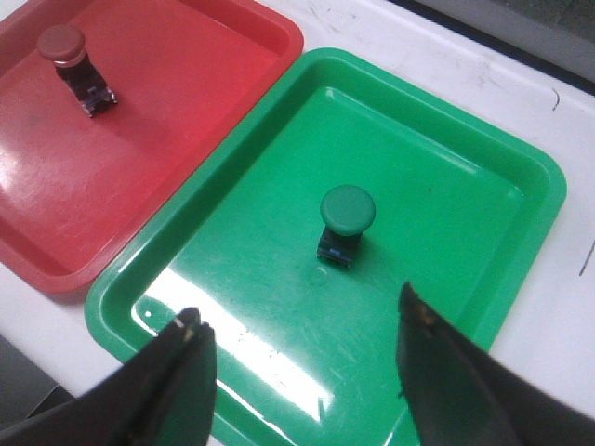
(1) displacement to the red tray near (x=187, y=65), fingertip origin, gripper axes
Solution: Left by 11.3 centimetres, up by 4.7 centimetres, forward by 38.2 centimetres.
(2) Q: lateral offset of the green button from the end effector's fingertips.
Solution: Right by 3.2 centimetres.
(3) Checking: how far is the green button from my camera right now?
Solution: 31.3 centimetres.
